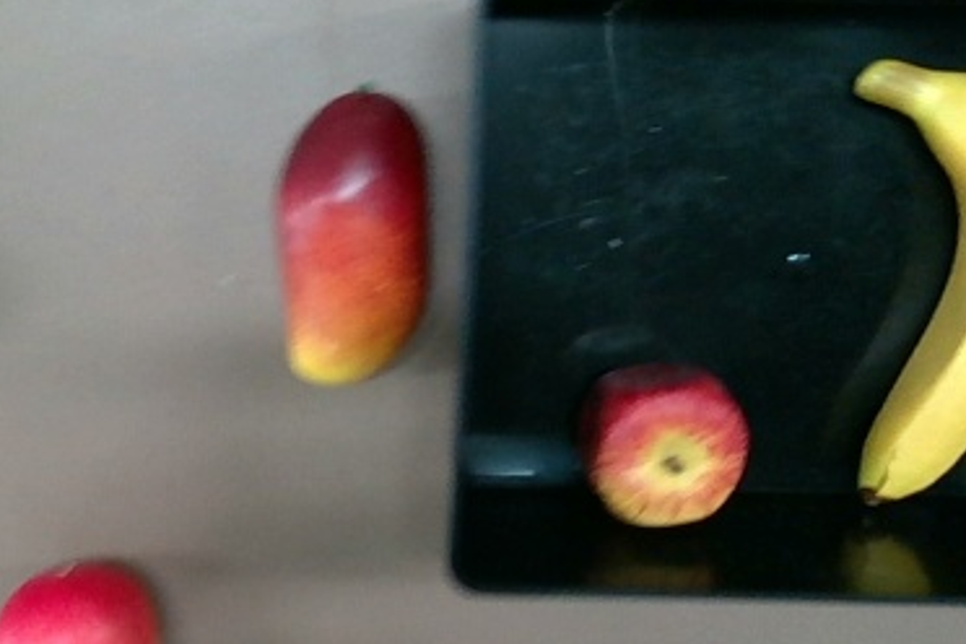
Reading the objects left to right like words in a sentence, does the red-and-yellow mango-like fruit at (351, 206) come after or before the red-yellow apple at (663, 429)?
=> before
Which has less clearance from the photo's top edge, the red-yellow apple or the red-and-yellow mango-like fruit at (351, 206)?
=> the red-and-yellow mango-like fruit
Suppose the red-yellow apple gets bumped rightward in the photo. Does that move it toward the centre?
=> no
If objects in the photo were listed from top to bottom, which of the red-and-yellow mango-like fruit at (351, 206) or the red-yellow apple would come later?
=> the red-yellow apple
